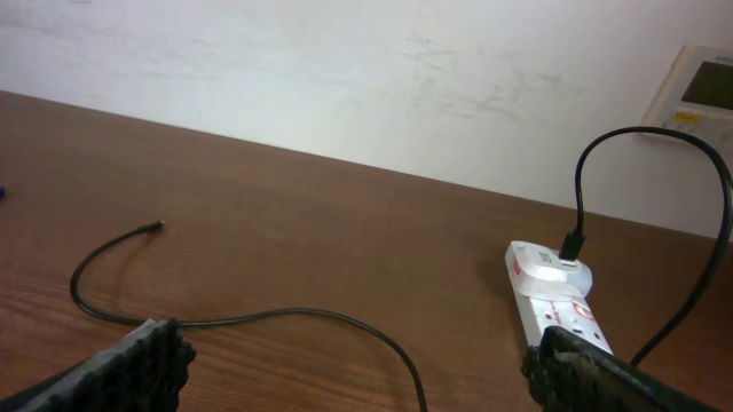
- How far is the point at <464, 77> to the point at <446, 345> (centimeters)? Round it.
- 39 cm
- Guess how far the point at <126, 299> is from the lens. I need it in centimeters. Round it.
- 31 cm
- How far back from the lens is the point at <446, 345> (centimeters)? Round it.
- 32 cm
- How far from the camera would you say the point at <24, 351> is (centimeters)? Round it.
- 25 cm
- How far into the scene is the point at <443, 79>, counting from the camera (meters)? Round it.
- 0.55 m
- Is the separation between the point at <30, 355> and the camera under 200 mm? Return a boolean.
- False
